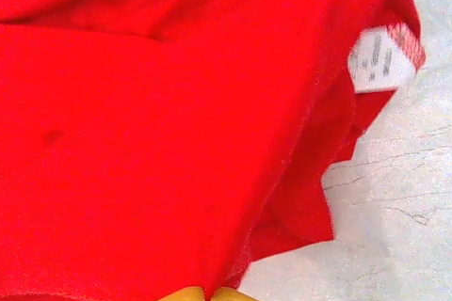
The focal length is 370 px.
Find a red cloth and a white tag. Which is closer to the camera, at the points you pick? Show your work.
Red cloth: pixel (132, 111), depth ≈ 22.5 cm
White tag: pixel (387, 56), depth ≈ 18.8 cm
Depths: 18.8 < 22.5
Answer: white tag
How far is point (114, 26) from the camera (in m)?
0.238
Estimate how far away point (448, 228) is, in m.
0.190
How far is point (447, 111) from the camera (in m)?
0.190
